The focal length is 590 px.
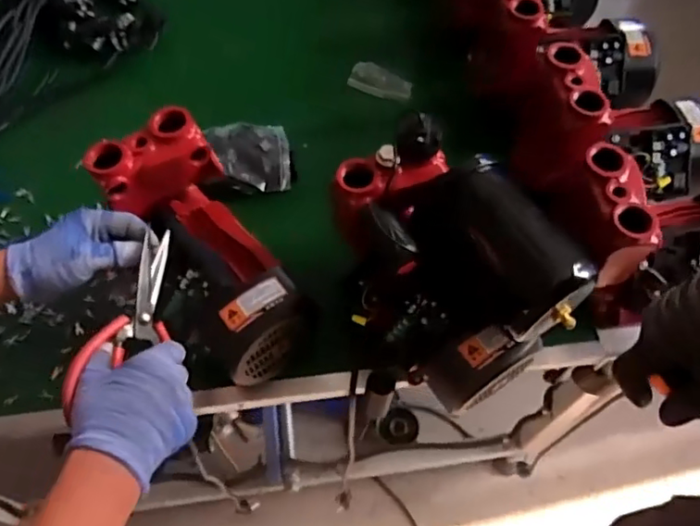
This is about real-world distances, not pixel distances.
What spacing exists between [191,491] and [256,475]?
0.13m

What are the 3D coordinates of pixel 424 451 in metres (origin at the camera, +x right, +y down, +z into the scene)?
(0.150, 0.378, 1.180)

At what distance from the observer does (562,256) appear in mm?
503

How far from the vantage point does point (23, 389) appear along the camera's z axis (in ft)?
2.17

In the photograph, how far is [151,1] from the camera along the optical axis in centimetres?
100.3

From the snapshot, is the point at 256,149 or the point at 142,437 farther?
the point at 256,149

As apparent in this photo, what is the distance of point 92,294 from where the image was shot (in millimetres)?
708

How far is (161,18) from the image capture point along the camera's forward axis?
39.21 inches

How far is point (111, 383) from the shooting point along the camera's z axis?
0.48 meters

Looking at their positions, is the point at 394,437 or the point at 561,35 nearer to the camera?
the point at 561,35

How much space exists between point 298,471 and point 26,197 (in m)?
0.69

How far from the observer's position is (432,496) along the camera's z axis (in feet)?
4.20

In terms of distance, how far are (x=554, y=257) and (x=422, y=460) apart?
0.79 meters

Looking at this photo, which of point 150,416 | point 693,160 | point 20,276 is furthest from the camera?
point 693,160

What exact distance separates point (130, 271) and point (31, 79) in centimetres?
47.5

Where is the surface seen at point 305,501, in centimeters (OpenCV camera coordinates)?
(-9.6, 50.8, 125.3)

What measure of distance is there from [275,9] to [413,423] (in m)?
0.90

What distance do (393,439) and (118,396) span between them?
94.4 cm

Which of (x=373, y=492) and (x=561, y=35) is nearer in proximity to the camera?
(x=561, y=35)

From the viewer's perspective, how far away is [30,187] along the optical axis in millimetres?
793

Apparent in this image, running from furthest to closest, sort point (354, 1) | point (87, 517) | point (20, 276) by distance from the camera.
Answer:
1. point (354, 1)
2. point (20, 276)
3. point (87, 517)

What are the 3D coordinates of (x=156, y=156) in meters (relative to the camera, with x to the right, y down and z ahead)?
(-0.192, -0.106, 0.584)

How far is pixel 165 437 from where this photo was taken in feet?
1.58
